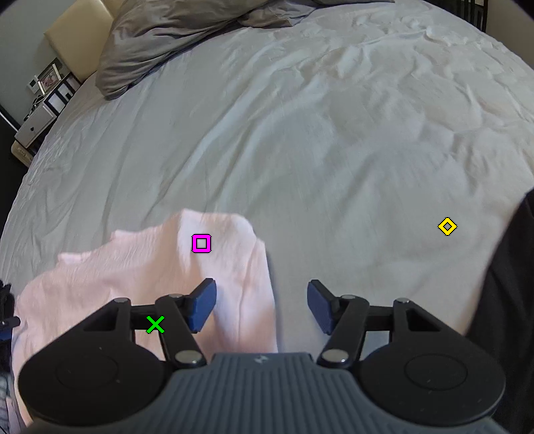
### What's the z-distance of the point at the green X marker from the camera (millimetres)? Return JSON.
{"result_mm": 83}

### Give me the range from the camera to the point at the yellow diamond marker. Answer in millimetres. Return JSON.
{"result_mm": 175}

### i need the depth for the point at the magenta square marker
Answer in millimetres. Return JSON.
{"result_mm": 206}

